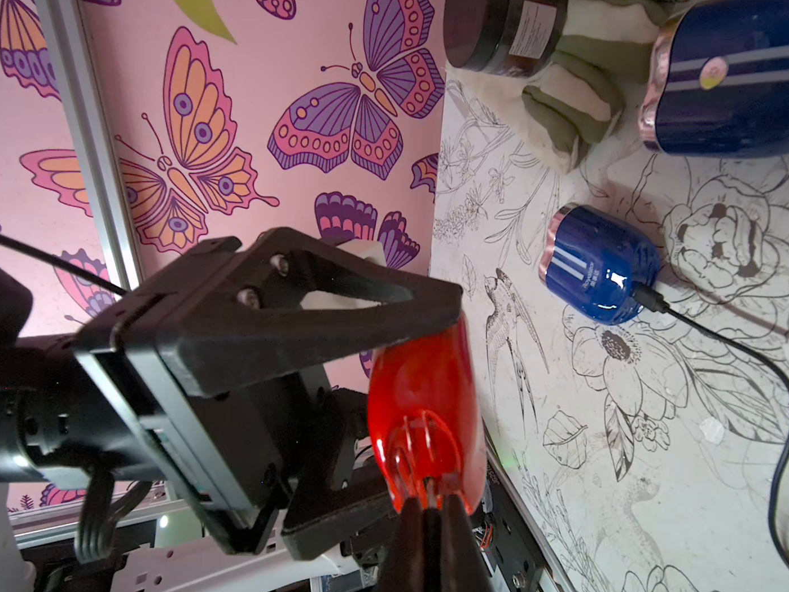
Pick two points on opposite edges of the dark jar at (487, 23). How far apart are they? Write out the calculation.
True span ≈ 8.3 cm
Edges: (443, 23), (564, 23)
Span in pixels = 564 − 443 = 121 px
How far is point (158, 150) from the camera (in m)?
0.464
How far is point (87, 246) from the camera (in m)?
0.482
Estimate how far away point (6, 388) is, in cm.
12.8
